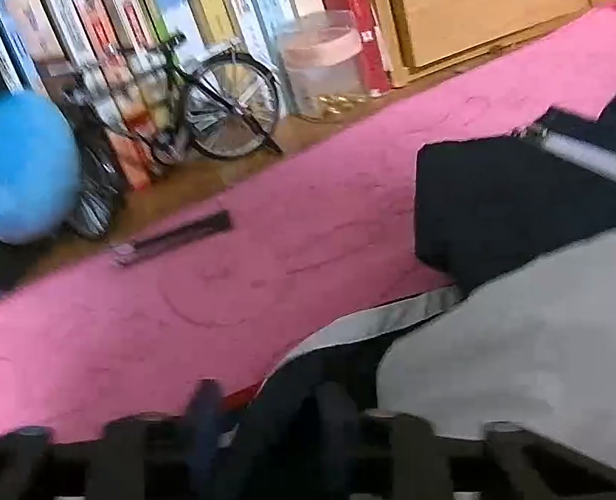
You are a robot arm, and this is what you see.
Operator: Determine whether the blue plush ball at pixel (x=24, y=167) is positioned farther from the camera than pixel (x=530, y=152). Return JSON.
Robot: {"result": true}
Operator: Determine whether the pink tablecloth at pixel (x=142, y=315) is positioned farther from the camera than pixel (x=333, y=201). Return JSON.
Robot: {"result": false}
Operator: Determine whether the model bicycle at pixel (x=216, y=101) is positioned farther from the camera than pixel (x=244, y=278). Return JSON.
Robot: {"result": true}
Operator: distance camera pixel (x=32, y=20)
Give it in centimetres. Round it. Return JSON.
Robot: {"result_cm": 28}
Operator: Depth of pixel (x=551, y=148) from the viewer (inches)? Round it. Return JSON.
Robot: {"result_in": 8}
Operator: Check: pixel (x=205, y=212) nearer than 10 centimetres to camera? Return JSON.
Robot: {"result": false}
